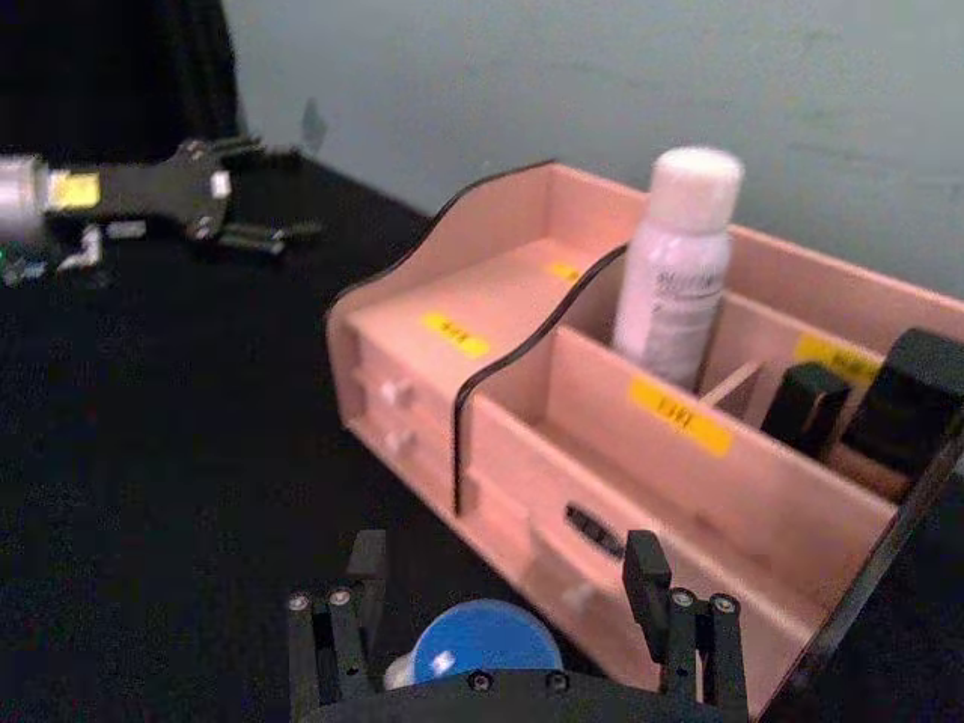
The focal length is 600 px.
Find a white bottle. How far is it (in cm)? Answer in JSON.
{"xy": [681, 270], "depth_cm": 25.1}
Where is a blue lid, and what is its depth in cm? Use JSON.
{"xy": [485, 646], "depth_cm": 21.6}
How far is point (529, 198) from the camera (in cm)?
40.4
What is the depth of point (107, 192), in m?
0.341
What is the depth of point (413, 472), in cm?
34.8
